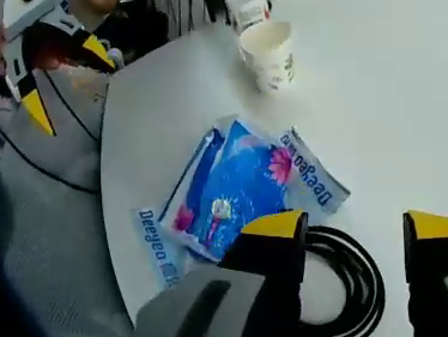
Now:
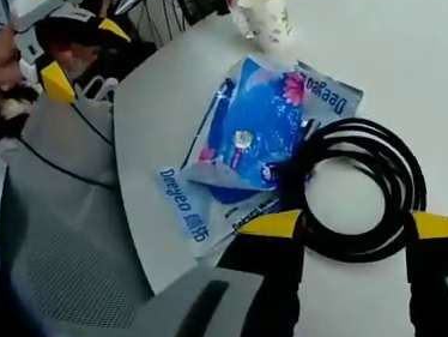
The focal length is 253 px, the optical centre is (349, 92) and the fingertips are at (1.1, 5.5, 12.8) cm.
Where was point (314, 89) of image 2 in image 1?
[301, 169]
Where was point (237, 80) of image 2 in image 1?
[224, 139]
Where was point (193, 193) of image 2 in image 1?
[169, 244]
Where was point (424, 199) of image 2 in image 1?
[382, 308]
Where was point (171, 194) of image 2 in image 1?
[149, 241]
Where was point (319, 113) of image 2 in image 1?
[302, 197]
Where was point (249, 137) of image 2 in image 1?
[228, 208]
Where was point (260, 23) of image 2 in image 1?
[260, 68]
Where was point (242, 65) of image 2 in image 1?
[231, 125]
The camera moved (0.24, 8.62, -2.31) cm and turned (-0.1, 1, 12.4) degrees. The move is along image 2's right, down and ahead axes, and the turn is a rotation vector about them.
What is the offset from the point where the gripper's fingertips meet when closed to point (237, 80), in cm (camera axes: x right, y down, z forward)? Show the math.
Match in image 1: (224, 139)
Lens distortion: too large to triangulate
Depth by eye ~ 26.6 cm
Right of the camera ~ -12.6 cm
Down from the camera ~ -1.3 cm
From the fingertips = (right, down, depth) - fingertips = (-12.6, -1.3, 26.6) - (1.1, 5.5, 12.8) = (-13.7, -6.8, 13.8) cm
Between the fingers? no
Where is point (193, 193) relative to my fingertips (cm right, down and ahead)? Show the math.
Match in image 1: (169, 244)
Lens distortion: too large to triangulate
Depth by eye ~ 18.7 cm
Right of the camera ~ -14.3 cm
Down from the camera ~ 9.3 cm
From the fingertips = (right, down, depth) - fingertips = (-14.3, 9.3, 18.7) - (1.1, 5.5, 12.8) = (-15.4, 3.8, 5.9) cm
Between the fingers? no
